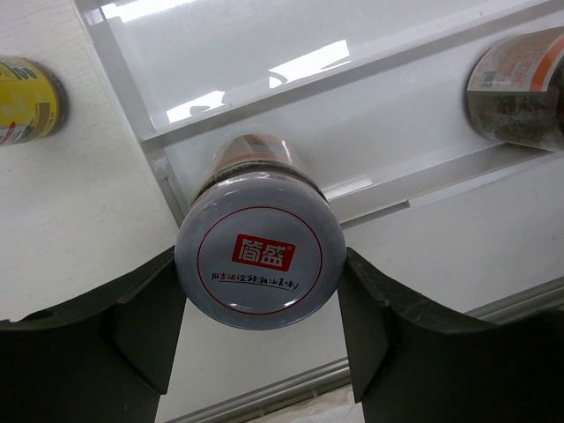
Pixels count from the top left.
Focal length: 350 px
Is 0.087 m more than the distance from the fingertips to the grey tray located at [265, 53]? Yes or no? No
